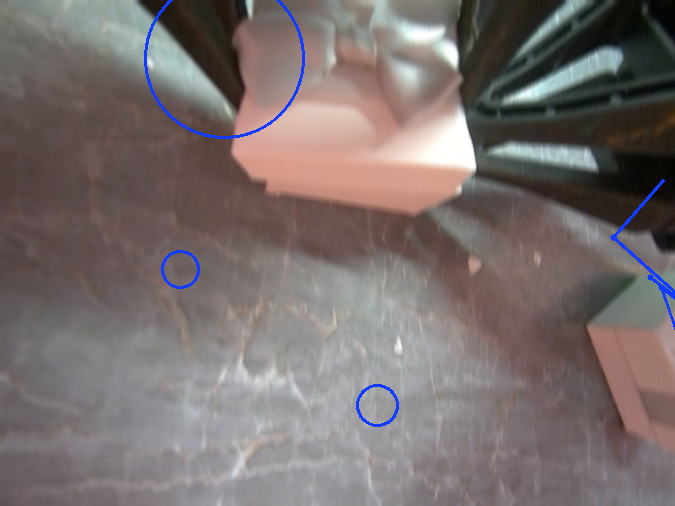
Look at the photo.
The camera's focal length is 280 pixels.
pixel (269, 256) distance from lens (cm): 11.9
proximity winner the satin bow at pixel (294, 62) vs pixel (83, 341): satin bow at pixel (294, 62)
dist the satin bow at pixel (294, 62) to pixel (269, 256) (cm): 6.6
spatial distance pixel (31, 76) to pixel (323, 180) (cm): 10.2
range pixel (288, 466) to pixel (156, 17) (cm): 13.6
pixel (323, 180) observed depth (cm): 9.8
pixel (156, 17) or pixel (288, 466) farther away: pixel (288, 466)
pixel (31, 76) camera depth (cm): 10.4
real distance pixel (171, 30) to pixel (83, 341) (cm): 9.2
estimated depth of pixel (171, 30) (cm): 7.0
